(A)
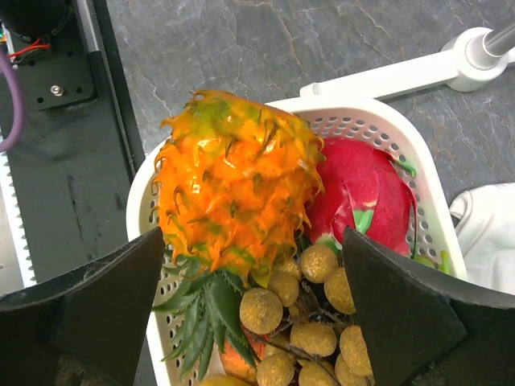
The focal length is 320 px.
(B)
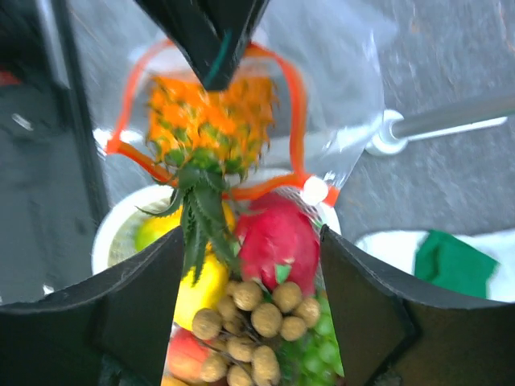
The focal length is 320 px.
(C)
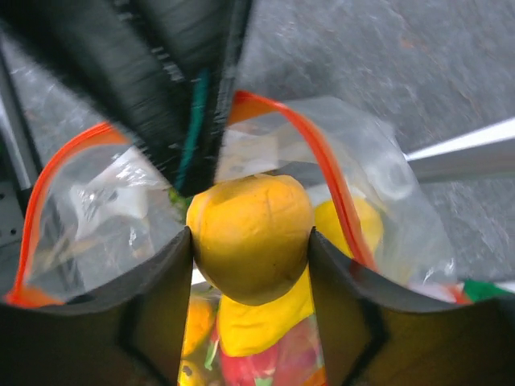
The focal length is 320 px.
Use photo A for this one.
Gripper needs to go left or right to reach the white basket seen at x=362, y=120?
Right.

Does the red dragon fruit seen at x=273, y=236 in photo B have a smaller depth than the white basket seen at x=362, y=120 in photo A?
Nope.

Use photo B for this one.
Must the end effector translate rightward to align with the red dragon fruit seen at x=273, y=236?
Yep.

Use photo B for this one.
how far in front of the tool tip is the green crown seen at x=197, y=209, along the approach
6.4 cm.

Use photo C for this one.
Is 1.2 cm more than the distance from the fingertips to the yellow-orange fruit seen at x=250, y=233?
Nope.

